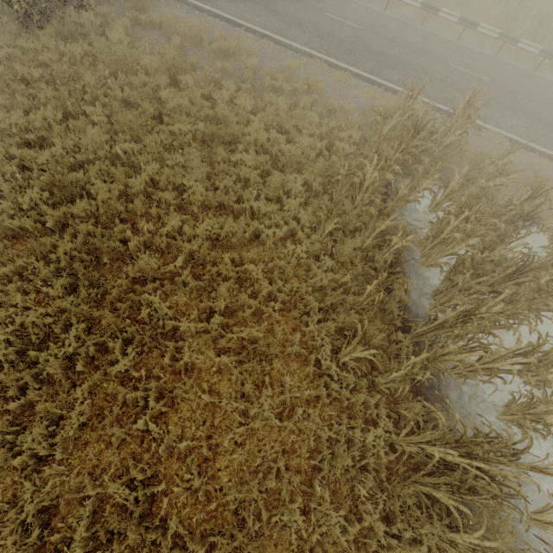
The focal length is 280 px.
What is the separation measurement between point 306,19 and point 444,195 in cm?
1026

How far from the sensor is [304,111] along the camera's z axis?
7.98m

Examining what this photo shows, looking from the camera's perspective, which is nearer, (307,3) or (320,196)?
(320,196)

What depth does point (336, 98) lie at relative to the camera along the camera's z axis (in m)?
9.39

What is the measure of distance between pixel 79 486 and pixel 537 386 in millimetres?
7802

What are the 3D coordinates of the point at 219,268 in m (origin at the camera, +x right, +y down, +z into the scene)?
(-1.10, -0.16, 5.28)

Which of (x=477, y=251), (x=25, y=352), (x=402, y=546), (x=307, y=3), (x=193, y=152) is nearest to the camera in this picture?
(x=402, y=546)

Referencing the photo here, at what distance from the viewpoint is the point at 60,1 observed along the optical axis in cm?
837

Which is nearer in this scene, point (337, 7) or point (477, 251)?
point (477, 251)

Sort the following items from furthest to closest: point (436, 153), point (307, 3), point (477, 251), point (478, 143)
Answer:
1. point (307, 3)
2. point (478, 143)
3. point (436, 153)
4. point (477, 251)

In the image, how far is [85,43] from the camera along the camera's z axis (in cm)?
820

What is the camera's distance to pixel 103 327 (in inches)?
171

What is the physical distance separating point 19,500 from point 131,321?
2576 mm

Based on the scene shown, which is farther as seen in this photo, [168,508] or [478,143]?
[478,143]

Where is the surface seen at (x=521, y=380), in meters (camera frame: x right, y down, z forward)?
(4.97, 2.11, 5.61)

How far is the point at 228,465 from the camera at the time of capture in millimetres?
4094

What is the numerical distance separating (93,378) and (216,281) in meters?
2.42

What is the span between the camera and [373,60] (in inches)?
426

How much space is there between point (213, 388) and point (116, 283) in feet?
8.75

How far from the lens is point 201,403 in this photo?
4297mm

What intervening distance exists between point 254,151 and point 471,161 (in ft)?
22.6

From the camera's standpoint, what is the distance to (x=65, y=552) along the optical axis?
339 cm

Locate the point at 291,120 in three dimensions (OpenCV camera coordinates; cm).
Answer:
(43, -443, 786)
